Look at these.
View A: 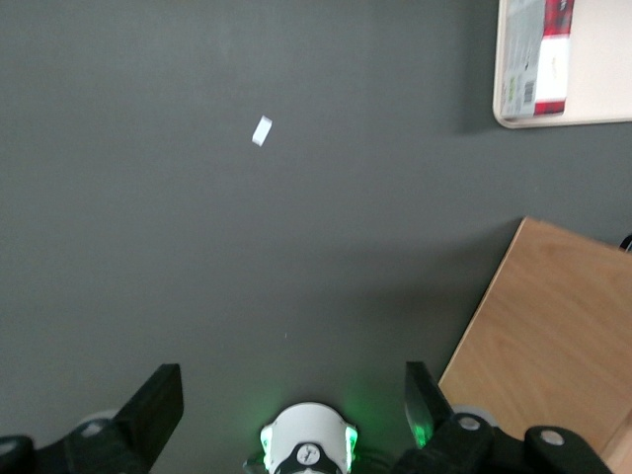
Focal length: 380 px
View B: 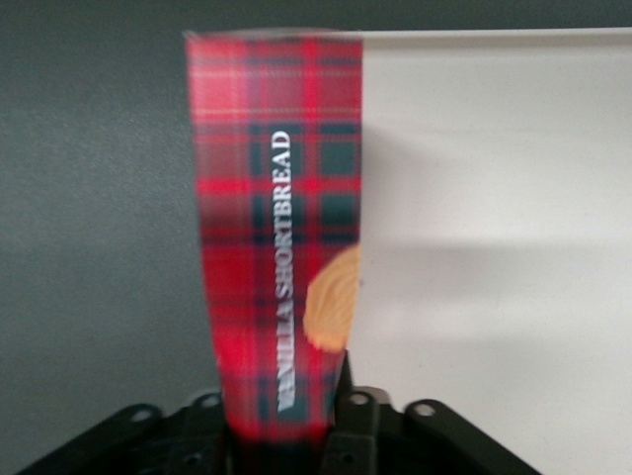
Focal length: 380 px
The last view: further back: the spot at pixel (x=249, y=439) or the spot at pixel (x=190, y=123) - The spot at pixel (x=190, y=123).
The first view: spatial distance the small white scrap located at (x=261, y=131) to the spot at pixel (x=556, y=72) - 0.404 m.
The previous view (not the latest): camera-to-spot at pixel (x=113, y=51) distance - 0.557 m.
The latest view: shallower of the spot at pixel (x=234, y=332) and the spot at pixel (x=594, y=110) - The spot at pixel (x=234, y=332).
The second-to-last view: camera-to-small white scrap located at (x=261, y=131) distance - 0.590 m.
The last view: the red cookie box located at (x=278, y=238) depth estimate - 0.094 m.
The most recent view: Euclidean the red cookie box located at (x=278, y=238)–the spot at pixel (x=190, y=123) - 0.140 m.
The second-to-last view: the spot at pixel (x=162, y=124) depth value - 0.585 m.
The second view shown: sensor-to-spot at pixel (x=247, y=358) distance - 0.099 m.
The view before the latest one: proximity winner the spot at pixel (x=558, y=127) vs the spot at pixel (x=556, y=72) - The spot at pixel (x=556, y=72).
